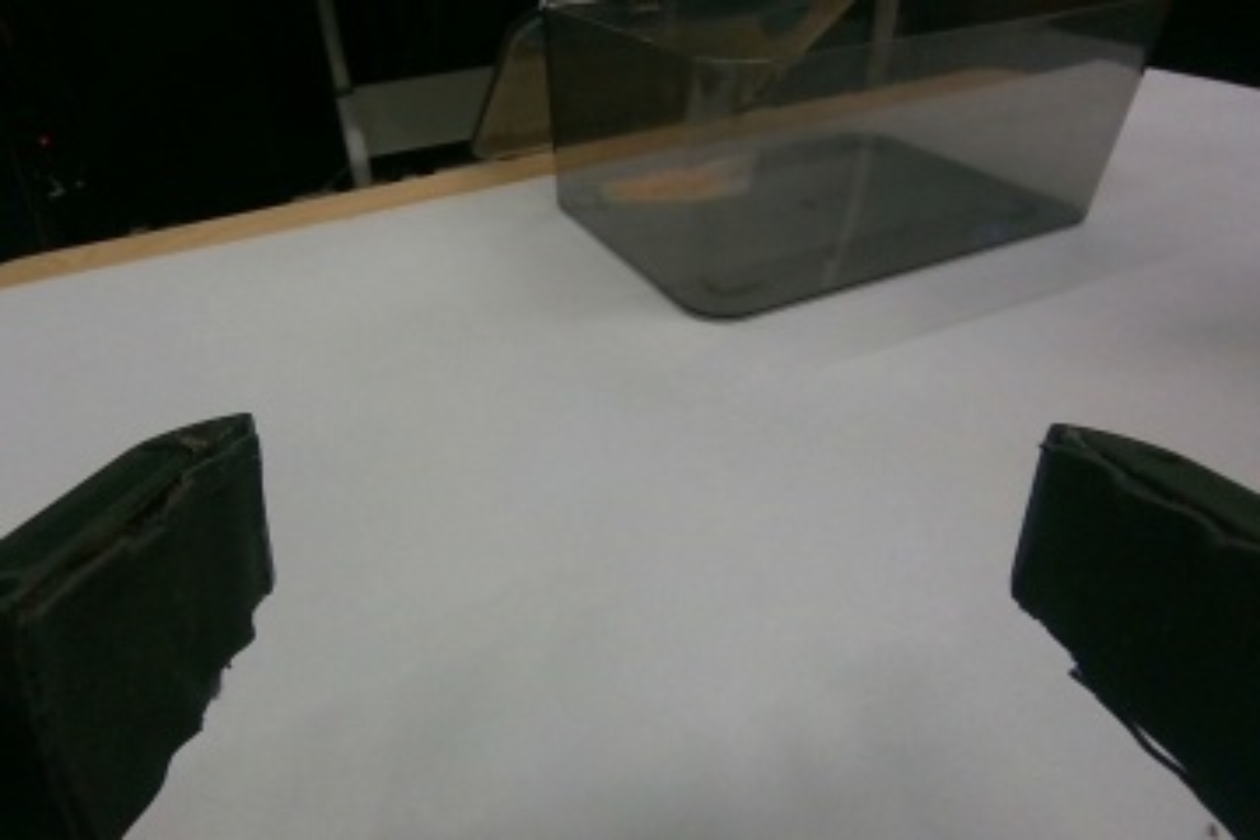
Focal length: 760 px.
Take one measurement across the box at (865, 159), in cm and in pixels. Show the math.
Physical span: about 25.1 cm
Edges: (558, 159), (1107, 159)
Apparent span = 1107 - 558 = 549 px
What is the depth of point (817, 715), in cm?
16.8
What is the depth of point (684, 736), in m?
0.165
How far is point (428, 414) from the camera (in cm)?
26.4
